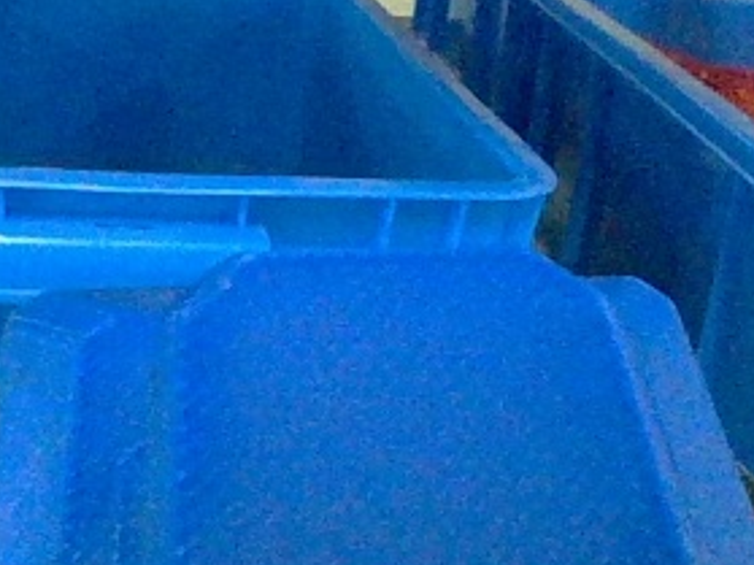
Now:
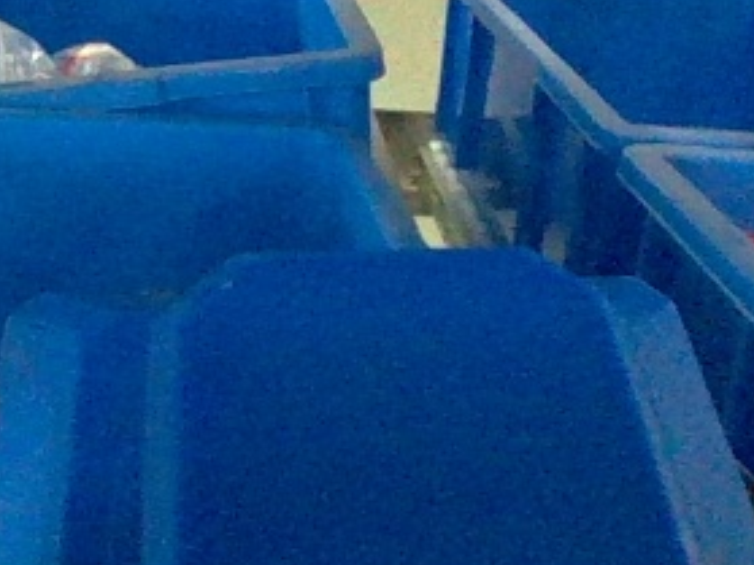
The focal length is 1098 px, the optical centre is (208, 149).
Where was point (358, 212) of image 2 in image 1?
[343, 9]
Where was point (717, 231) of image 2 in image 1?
[583, 9]
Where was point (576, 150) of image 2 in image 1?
out of view
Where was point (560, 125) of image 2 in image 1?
out of view
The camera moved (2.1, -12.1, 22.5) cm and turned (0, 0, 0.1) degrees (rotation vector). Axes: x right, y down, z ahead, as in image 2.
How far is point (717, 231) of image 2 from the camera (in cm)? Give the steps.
Same point in image 1: (583, 9)
Lens distortion: small
Corrected for the turn = (583, 9) rotated by (0, 0, -0.1) degrees = (583, 8)
Parallax in y = 8 - 231 = -223 px
Pixels from centre = 8 - 149 = -141 px
Depth = (focal length * move down - pixels from centre * move ahead) / parallax = (1098 * (-12.1) - (-141) * 22.5) / (-223) = (-13285.8 - (-3172.5)) / (-223) = -10113.3 / (-223) = 45.4 cm
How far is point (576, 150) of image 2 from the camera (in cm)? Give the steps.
Same point in image 1: out of view, so can't triangulate
Estimated depth ≈ 64.9 cm
